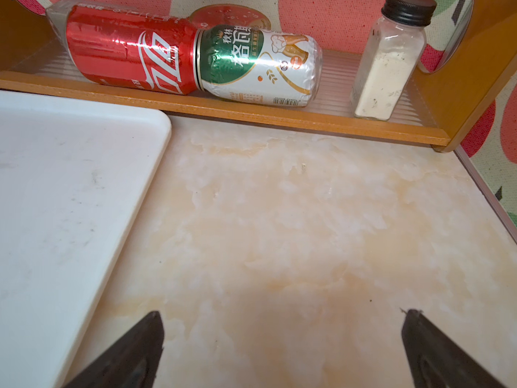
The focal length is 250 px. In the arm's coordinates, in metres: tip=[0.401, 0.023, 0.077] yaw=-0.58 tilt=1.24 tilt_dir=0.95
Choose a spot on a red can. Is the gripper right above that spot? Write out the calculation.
Red can: pixel (133, 49)
Where the gripper would land: (267, 364)
Error right in the picture: about -0.140 m
Error up in the picture: about 0.211 m
Picture right, in the arm's axes = (cos(yaw), sin(yaw)) = (cos(-0.58), sin(-0.58)) = (0.836, -0.548)
Picture up, in the arm's axes = (-sin(yaw), cos(yaw)) = (0.548, 0.836)
Move = error right * picture right + error up * picture up = -0.140 * (0.836, -0.548) + 0.211 * (0.548, 0.836) = (-0.001, 0.253) m
Target = tip + move = (0.401, 0.023) + (-0.001, 0.253) = (0.400, 0.276) m
Distance to move = sqrt((-0.001)^2 + 0.253^2) = 0.253 m
Lined up (within 0.02 m)? 0.253 >= 0.02, so no
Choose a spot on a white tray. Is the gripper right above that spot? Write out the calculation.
White tray: pixel (42, 167)
Where the gripper would land: (267, 364)
Error right in the picture: about -0.191 m
Error up in the picture: about 0.118 m
Picture right, in the arm's axes = (cos(yaw), sin(yaw)) = (cos(-0.58), sin(-0.58)) = (0.836, -0.548)
Picture up, in the arm's axes = (-sin(yaw), cos(yaw)) = (0.548, 0.836)
Move = error right * picture right + error up * picture up = -0.191 * (0.836, -0.548) + 0.118 * (0.548, 0.836) = (-0.095, 0.203) m
Target = tip + move = (0.401, 0.023) + (-0.095, 0.203) = (0.306, 0.226) m
Distance to move = sqrt((-0.095)^2 + 0.203^2) = 0.224 m
Lined up (within 0.02 m)? 0.224 >= 0.02, so no
